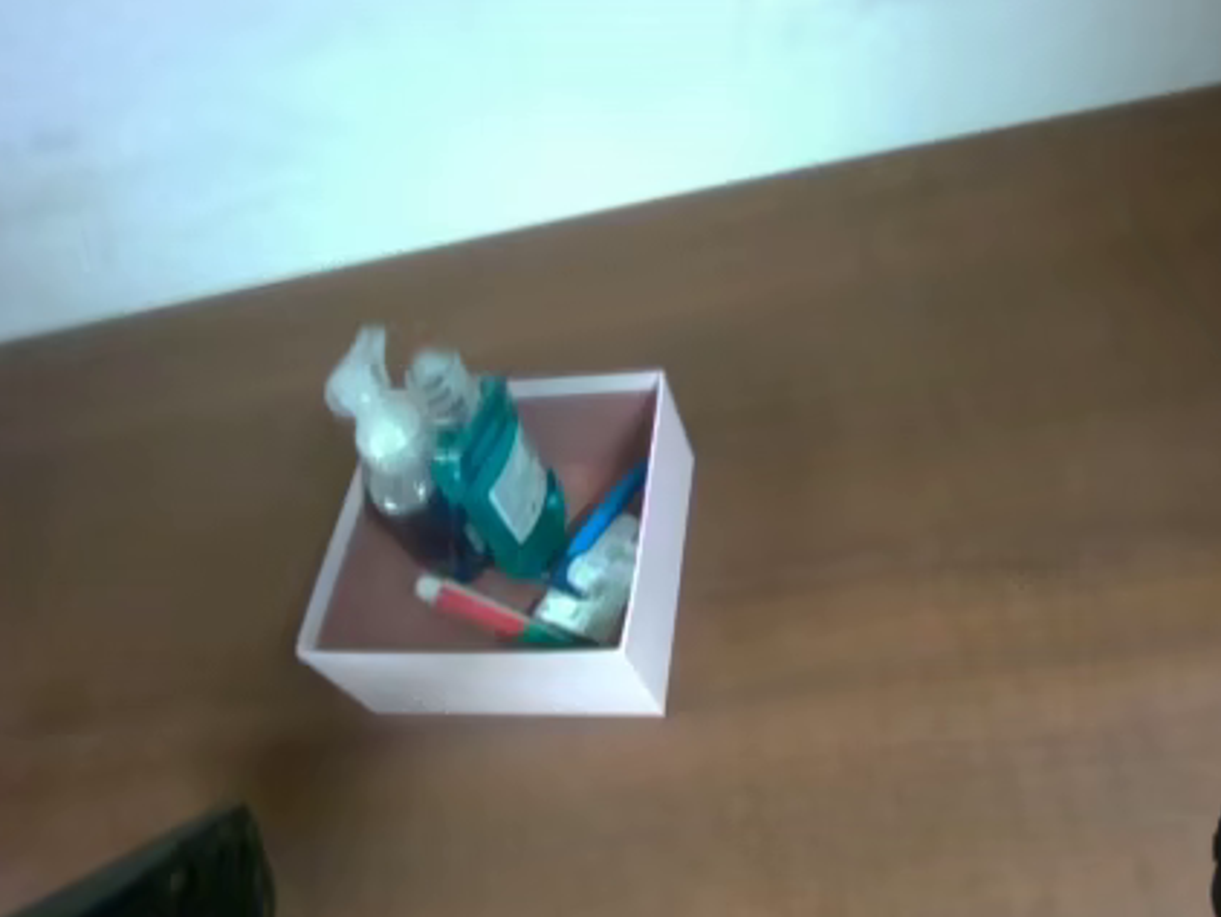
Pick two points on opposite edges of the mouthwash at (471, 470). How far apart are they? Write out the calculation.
True size ≈ 5.9 cm
Opposite edges: (441, 487), (528, 440)
Size in pixels = √((528 - 441)² + (487 - 440)²) = 99 px
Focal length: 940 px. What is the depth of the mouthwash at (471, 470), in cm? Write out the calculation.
Distance from the camera = focal length × true size / size in pixels = 940 × 5.9 / 99 = 56.0 cm
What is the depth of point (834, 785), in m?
0.521
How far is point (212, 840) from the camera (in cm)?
8.6
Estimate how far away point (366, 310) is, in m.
0.819
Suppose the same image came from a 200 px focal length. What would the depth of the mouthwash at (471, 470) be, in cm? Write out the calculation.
Distance from the camera = focal length × true size / size in pixels = 200 × 5.9 / 99 = 11.9 cm
